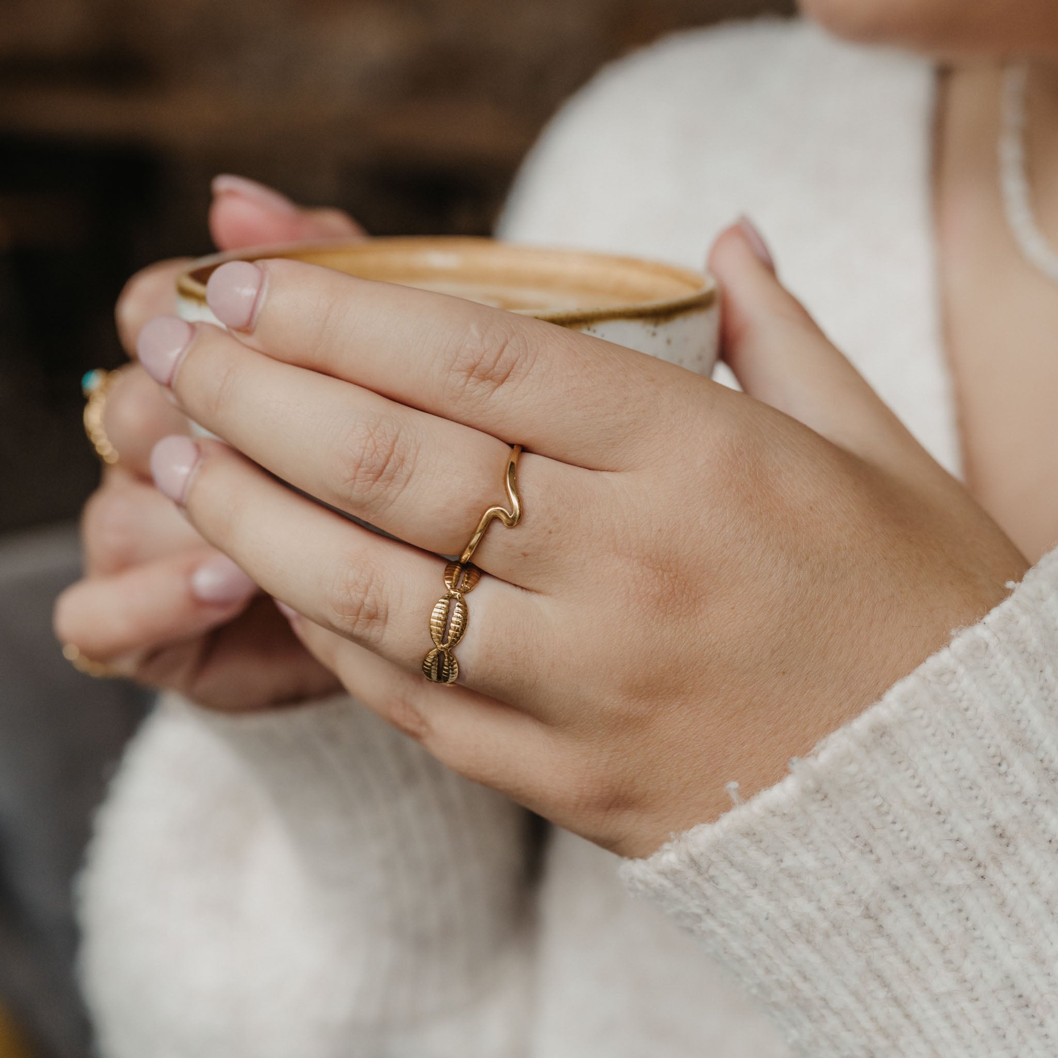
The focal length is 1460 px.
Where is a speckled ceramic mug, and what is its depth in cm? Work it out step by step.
Pixel: (519, 288)
Endpoints: (193, 262), (714, 309)
Apparent span = √((714 - 193)² + (309 - 262)²) = 523 px
True span ≈ 10.2 cm
Distance from the camera = focal length × true span / apparent span = 1460 × 10.2 / 523 = 28.5 cm
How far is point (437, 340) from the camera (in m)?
0.23
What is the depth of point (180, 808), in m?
0.40
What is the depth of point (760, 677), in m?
0.23
